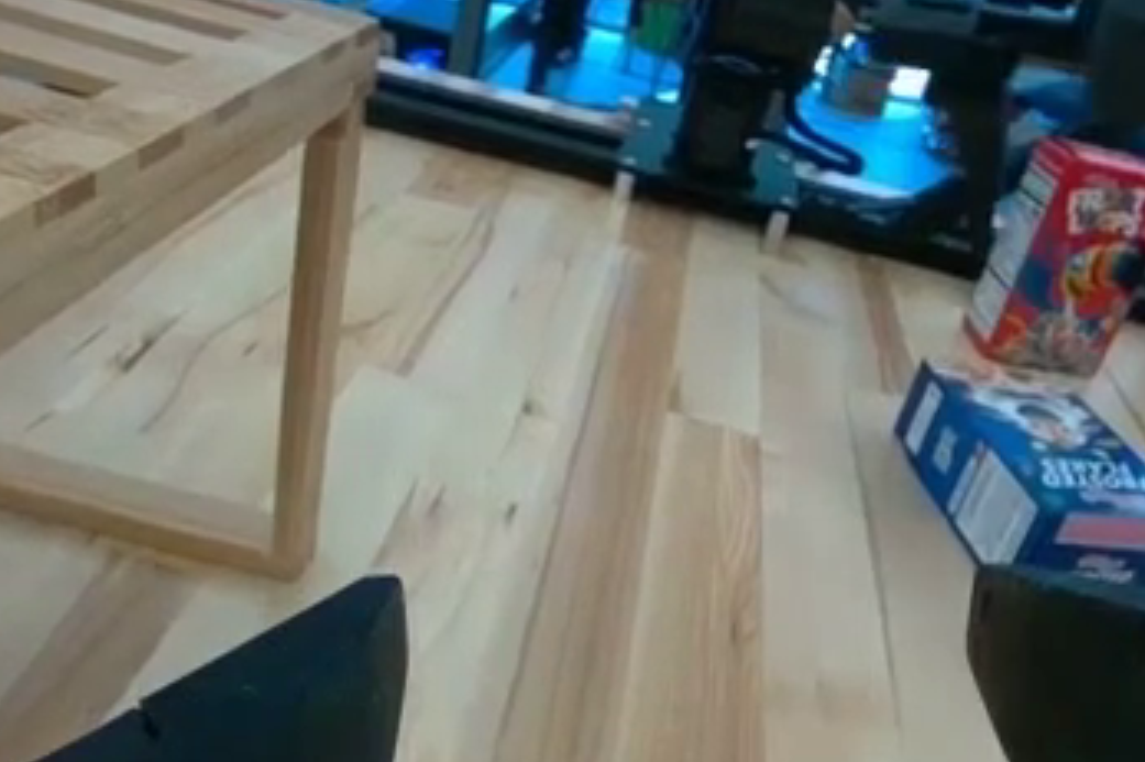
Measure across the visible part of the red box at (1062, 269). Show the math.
Real size ≈ 12.9 cm
Edge pixels: (1016, 363), (1120, 156)
Size in pixels = √((1120 − 1016)² + (363 − 156)²) = 232 px
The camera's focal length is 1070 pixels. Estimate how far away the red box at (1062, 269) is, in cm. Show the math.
Depth = focal length × real size ÷ size in pixels = 1070 × 12.9 ÷ 232 = 59.5 cm
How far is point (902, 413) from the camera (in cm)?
51.2
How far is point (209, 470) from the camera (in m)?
0.377
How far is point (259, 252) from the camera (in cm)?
53.8
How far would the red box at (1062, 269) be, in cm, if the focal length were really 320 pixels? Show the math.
Depth = focal length × real size ÷ size in pixels = 320 × 12.9 ÷ 232 = 17.8 cm
